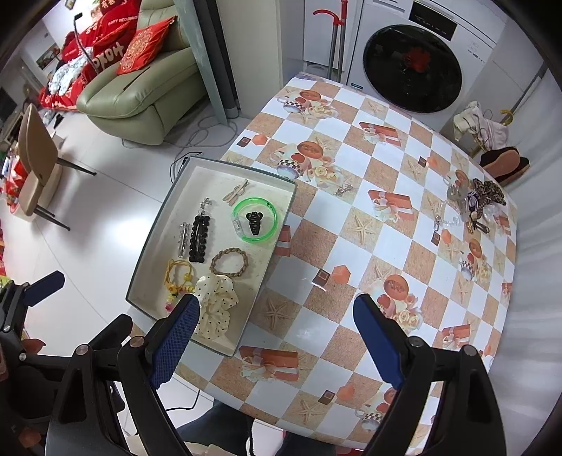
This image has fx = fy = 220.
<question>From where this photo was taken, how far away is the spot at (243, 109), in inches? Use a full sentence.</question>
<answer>The distance between the lens and the spot at (243, 109) is 41.9 inches.</answer>
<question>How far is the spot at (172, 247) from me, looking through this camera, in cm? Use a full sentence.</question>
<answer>Along the camera's viewing axis, the spot at (172, 247) is 35.0 centimeters out.</answer>
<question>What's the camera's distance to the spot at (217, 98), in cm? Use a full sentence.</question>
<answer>The distance from the camera to the spot at (217, 98) is 90.4 centimeters.</answer>
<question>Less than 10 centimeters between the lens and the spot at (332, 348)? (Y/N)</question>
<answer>N.</answer>
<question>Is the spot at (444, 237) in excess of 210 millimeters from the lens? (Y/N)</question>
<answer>Y.</answer>
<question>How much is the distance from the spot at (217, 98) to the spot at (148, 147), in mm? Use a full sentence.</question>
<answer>Taking depth into account, the spot at (217, 98) and the spot at (148, 147) are 562 millimeters apart.</answer>
